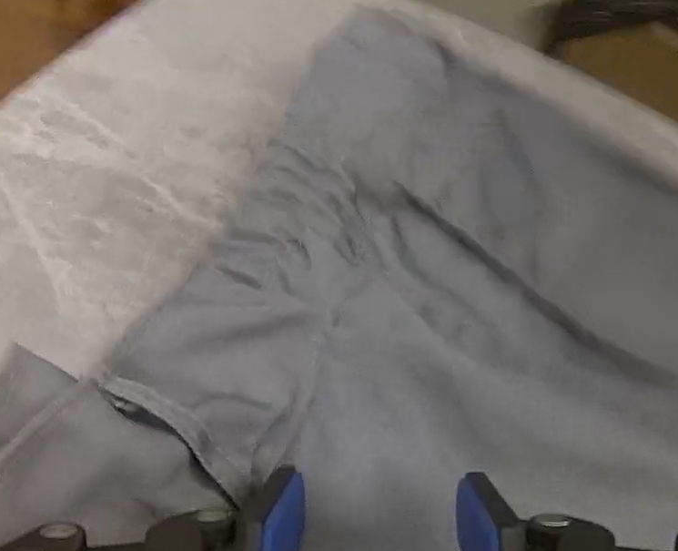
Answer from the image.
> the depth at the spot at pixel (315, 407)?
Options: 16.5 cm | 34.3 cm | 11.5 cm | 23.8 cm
16.5 cm
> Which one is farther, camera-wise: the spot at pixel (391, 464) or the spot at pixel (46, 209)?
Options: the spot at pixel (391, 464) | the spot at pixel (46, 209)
the spot at pixel (46, 209)
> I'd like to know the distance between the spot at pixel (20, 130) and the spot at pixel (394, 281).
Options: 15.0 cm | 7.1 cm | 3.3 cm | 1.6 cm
15.0 cm
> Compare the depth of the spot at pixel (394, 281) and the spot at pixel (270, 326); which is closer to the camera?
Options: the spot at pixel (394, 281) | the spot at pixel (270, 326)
the spot at pixel (270, 326)
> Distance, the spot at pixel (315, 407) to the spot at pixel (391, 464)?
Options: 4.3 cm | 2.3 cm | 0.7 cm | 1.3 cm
2.3 cm
